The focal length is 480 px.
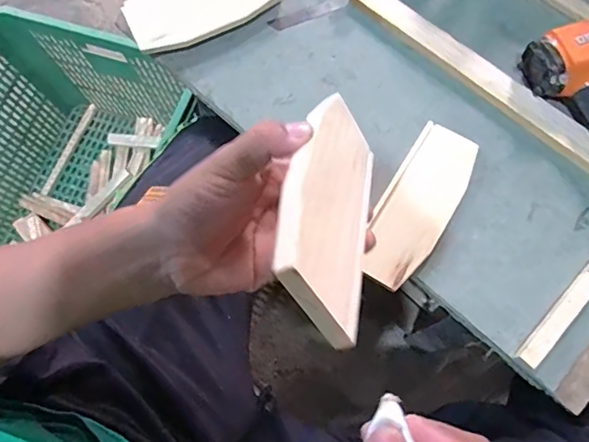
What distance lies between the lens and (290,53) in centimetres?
56.1

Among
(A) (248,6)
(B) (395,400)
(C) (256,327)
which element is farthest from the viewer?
(C) (256,327)

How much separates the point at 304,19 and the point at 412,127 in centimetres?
19.3

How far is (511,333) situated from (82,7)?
1250 millimetres

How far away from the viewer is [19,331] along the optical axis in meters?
0.314

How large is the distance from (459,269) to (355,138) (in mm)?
213

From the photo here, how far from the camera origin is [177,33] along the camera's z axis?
0.562m

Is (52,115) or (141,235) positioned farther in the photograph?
(52,115)

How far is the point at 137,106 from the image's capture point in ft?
3.325

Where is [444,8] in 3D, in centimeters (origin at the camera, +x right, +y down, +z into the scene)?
(18.1, -25.7, 57.5)

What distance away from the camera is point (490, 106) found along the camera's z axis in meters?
0.512

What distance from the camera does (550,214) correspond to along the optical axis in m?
0.491

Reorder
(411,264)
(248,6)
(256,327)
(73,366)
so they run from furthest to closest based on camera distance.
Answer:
(256,327), (248,6), (411,264), (73,366)

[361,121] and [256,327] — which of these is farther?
[256,327]

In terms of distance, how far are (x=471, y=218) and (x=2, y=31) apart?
82.4 cm

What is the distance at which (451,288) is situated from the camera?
1.564ft

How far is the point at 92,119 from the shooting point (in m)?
1.066

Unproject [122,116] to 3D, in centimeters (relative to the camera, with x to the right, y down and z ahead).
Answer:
(-38.4, -23.3, 105.9)

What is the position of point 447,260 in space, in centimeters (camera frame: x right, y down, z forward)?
(15.4, 4.0, 48.0)

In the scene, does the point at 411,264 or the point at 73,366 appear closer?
the point at 73,366

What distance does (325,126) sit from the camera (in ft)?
0.981

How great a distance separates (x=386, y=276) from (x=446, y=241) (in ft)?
0.248

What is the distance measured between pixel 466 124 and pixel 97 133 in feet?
2.807
